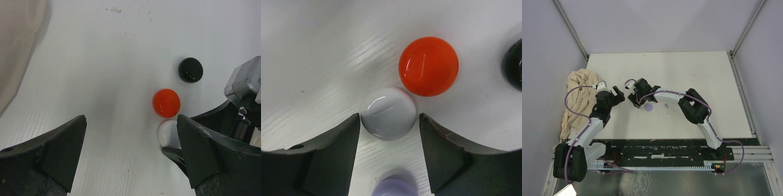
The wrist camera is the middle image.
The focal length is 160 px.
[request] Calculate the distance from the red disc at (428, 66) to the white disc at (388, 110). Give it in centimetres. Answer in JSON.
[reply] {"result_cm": 4.9}
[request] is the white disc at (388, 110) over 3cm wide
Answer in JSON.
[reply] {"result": true}
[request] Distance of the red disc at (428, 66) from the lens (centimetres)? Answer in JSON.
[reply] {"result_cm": 12.5}
